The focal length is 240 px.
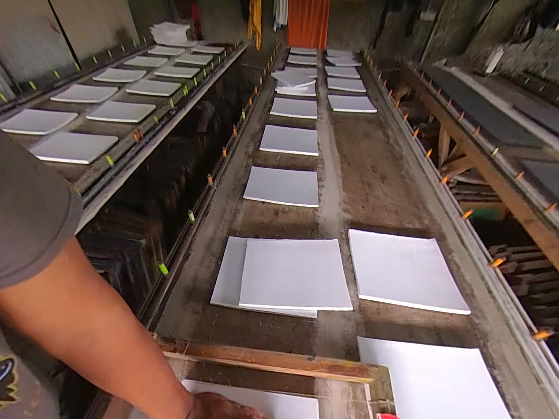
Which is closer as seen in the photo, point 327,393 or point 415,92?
point 327,393

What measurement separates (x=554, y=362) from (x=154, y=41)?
9.165 ft

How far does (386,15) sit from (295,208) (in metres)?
2.264

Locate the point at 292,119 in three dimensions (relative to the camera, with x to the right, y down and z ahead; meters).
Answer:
(0.067, -0.472, 1.258)

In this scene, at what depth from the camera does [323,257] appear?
663 millimetres

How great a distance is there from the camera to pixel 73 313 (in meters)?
0.275

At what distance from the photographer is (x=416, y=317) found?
59.5cm

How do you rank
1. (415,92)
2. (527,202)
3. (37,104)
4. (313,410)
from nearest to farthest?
1. (313,410)
2. (527,202)
3. (37,104)
4. (415,92)

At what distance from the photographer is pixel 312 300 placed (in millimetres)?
588

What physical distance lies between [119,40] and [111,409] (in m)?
2.249

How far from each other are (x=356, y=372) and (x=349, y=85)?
164.6 cm

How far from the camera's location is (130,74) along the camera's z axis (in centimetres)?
139.8

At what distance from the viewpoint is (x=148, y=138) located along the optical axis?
101.8 cm

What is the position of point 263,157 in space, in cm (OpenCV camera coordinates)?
(-6.8, -22.9, 105.1)

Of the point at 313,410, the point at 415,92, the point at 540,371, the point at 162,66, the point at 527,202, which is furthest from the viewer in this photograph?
the point at 415,92

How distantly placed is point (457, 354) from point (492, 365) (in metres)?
0.085

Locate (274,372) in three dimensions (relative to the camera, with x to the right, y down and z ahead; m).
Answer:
(-0.011, 0.337, 0.495)

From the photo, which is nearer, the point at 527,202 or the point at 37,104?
the point at 527,202

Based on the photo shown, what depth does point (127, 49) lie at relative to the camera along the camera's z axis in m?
1.698

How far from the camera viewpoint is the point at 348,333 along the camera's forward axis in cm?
56.8

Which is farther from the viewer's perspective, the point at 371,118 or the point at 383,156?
the point at 371,118

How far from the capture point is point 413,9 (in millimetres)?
2000

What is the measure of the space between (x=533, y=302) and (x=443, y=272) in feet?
2.457
